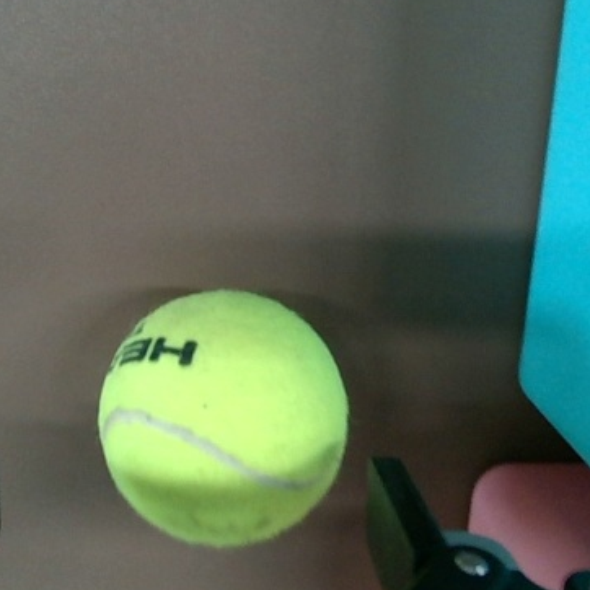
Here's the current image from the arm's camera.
<question>Locate the ball and estimate the distance from the camera (centimeters). If it isn't there, say "None".</question>
<answer>x=224, y=418, 14.3 centimetres</answer>
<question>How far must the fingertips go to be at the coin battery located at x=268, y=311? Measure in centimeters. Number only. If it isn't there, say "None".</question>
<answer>None</answer>
